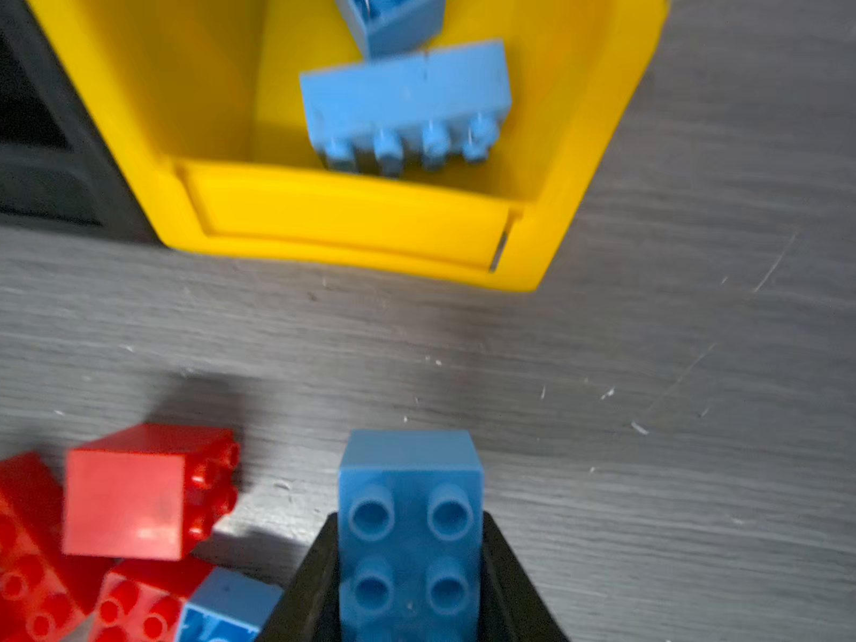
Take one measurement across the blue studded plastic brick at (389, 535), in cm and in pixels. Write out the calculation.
True span: about 3.0 cm
Opposite edges: (338, 535), (481, 537)
Span in pixels = sqrt((481 - 338)^2 + (537 - 535)^2) = 143 px
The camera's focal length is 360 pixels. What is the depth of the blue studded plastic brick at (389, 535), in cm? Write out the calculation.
Distance from the camera = focal length * true span / span in pixels = 360 * 3.0 / 143 = 7.6 cm
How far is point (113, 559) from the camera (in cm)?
14.5
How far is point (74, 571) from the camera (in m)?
0.133
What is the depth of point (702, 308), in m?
0.142
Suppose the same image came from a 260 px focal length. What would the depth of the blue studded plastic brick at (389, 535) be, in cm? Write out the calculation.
Distance from the camera = focal length * true span / span in pixels = 260 * 3.0 / 143 = 5.5 cm
